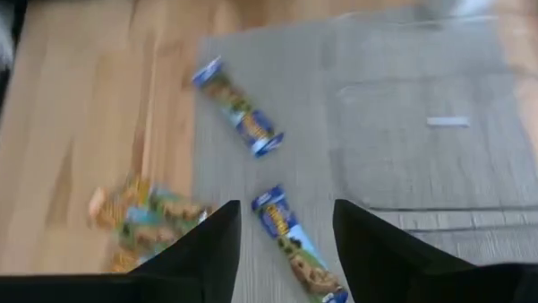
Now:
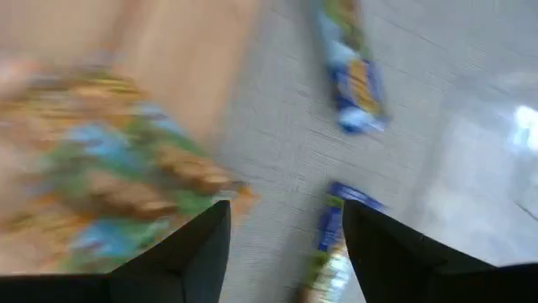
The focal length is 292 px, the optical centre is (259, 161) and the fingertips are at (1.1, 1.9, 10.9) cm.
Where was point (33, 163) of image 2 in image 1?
[113, 236]
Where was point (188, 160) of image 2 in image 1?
[176, 205]
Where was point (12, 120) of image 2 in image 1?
[102, 218]
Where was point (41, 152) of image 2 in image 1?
[115, 229]
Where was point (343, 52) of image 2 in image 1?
[238, 116]
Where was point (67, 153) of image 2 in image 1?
[124, 224]
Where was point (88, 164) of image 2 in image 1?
[133, 226]
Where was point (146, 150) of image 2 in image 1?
[156, 208]
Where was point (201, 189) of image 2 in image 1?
[188, 217]
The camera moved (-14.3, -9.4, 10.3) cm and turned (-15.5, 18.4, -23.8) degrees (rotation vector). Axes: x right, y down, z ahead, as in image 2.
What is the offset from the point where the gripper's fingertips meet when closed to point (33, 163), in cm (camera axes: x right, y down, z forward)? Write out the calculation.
Match in image 1: (113, 236)
Lens distortion: small
Without the rotation = (113, 236) rotated by (15.5, -18.4, 23.8) degrees = (-36, 61)
Disparity in y = 61 - 163 = -102 px
Pixels from centre = 61 - 161 = -100 px
Depth = (focal length × move down - pixels from centre × move ahead) / disparity = (292 × (-9.4) - (-100) × 10.3) / (-102) = (-2744.8 - (-1030)) / (-102) = -1714.8 / (-102) = 16.8 cm
Right of the camera ≈ -13.2 cm
Down from the camera ≈ 0.1 cm
From the fingertips = (right, down, depth) - fingertips = (-13.2, 0.1, 16.8) - (1.1, 1.9, 10.9) = (-14.3, -1.8, 5.9) cm
Between the fingers? no
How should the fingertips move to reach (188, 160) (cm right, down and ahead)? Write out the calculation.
Match in image 1: (176, 205)
Lens distortion: small
Without the rotation = (176, 205) rotated by (15.5, -18.4, 23.8) degrees = (65, 62)
Disparity in x = 65 - 188 = -123 px
Pixels from centre = 65 - 259 = -194 px
Depth = (focal length × move right - pixels from centre × move ahead) / disparity = (292 × (-14.3) - (-194) × 10.3) / (-123) = (-4175.6 - (-1998.2)) / (-123) = -2177.4 / (-123) = 17.7 cm
Right of the camera = (x - centre x) × depth / focal length = (188 - 259) × 17.7 / 292 = -4.3 cm
Down from the camera = (y - centre y) × depth / focal length = (160 - 161) × 17.7 / 292 = -0.1 cm
From the fingertips = (right, down, depth) - fingertips = (-4.3, -0.1, 17.7) - (1.1, 1.9, 10.9) = (-5.4, -2.0, 6.8) cm
Between the fingers? no
